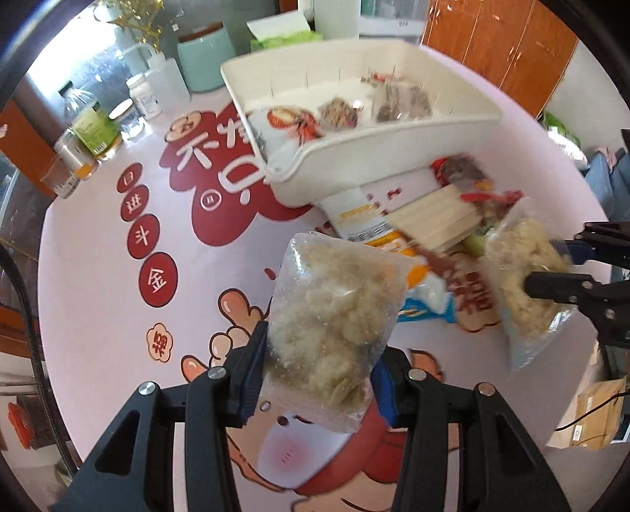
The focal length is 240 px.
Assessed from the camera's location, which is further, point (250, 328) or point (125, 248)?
point (125, 248)

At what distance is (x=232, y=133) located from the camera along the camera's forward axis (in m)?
0.280

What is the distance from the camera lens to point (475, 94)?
0.206 m

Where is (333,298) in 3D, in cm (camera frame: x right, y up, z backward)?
(0.8, -1.3, -9.8)

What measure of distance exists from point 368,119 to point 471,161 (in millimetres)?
145

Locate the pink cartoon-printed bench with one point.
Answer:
(99, 276)

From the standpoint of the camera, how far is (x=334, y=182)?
211mm

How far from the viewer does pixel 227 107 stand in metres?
0.306

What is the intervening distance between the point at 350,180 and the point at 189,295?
18.7 cm

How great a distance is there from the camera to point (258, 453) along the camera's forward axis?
0.521 ft

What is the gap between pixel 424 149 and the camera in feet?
0.681

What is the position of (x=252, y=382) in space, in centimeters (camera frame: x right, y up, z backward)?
(-2.1, -4.0, -7.6)

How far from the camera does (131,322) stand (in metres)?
0.198

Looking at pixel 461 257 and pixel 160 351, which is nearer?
pixel 160 351

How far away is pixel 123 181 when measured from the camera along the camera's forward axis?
0.267 metres

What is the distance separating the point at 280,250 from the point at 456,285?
0.560ft

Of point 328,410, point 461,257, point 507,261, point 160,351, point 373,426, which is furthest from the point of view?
point 461,257

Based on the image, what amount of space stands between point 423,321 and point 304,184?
156 millimetres
